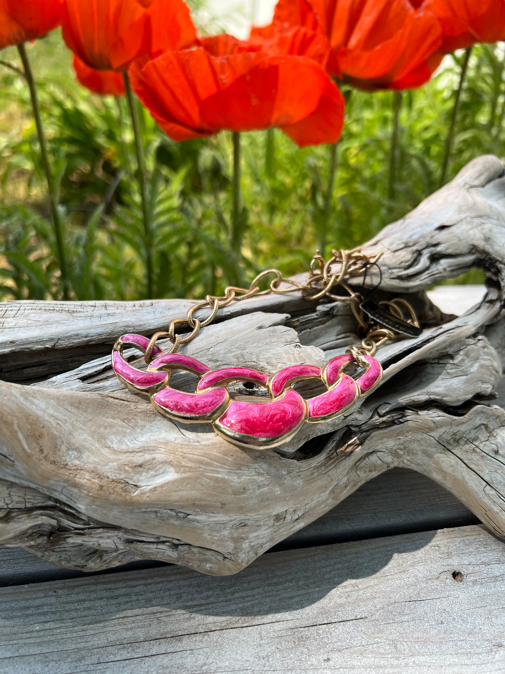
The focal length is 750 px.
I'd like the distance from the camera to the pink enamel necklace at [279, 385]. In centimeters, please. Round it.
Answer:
Roughly 41 centimeters.
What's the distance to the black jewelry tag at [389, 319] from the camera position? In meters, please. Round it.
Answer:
Roughly 0.47 meters.
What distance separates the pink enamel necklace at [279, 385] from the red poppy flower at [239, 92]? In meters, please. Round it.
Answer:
Roughly 0.18 meters.
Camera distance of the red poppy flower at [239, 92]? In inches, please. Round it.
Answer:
Roughly 18 inches.
